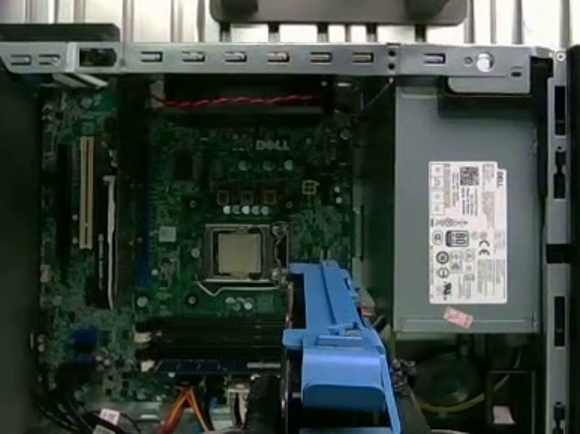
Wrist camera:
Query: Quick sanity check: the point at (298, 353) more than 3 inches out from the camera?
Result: yes
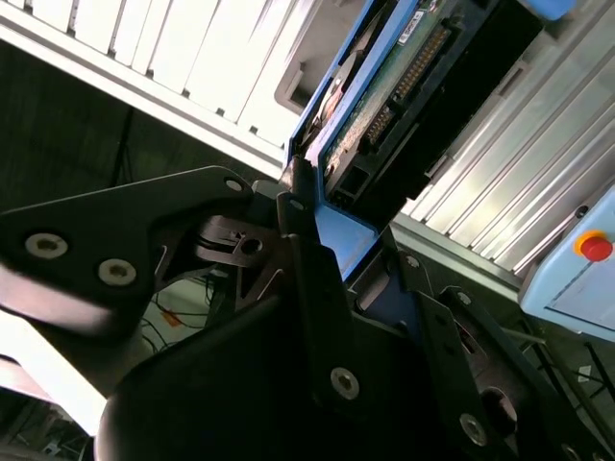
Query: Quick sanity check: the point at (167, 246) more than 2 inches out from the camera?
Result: yes
